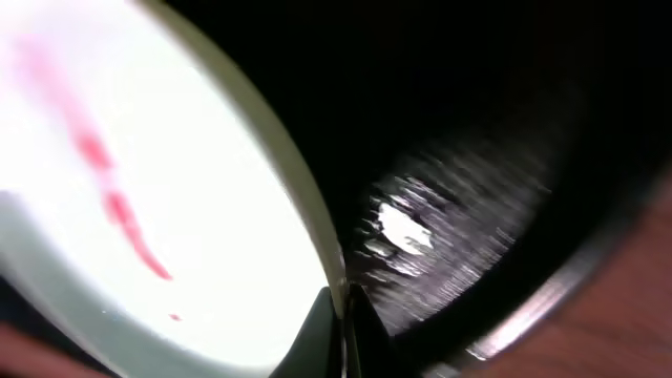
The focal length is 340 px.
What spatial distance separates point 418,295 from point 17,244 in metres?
0.181

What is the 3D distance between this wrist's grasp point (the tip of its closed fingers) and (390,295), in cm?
5.1

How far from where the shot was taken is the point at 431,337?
14.5cm

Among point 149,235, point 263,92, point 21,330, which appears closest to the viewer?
point 263,92

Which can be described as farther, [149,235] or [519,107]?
[149,235]

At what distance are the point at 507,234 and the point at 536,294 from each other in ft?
0.095

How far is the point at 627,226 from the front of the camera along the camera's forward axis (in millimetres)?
104

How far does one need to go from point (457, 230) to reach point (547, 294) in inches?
1.65

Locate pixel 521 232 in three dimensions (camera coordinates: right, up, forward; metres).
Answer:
(0.063, -0.015, 0.113)

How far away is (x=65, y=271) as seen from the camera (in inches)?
6.36

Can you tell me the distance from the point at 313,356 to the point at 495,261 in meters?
0.085

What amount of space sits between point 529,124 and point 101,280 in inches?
7.46

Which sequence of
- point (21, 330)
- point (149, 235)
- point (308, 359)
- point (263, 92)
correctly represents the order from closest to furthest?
point (308, 359) < point (263, 92) < point (149, 235) < point (21, 330)

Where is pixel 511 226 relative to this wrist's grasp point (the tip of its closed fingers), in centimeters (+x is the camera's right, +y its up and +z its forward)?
(6.0, 2.2, 1.8)

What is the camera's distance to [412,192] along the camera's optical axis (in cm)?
11.6

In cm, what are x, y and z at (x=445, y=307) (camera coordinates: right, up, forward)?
(4.5, -4.8, 13.6)

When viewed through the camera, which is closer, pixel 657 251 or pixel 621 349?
pixel 657 251

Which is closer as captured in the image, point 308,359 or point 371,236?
point 308,359

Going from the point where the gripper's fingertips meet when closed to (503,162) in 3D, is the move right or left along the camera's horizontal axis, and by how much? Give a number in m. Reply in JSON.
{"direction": "right", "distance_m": 0.052}

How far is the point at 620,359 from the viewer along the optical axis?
0.128 metres

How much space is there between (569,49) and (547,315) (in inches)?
3.71

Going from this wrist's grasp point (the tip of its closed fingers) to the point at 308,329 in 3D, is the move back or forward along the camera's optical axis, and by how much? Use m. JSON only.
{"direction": "back", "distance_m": 0.024}

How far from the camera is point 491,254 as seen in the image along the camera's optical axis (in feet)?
0.392

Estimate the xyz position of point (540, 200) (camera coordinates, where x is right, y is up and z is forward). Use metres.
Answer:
(0.065, -0.004, 0.106)

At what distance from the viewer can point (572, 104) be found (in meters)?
0.092

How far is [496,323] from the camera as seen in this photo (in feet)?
0.439

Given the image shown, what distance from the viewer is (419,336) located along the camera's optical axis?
146mm
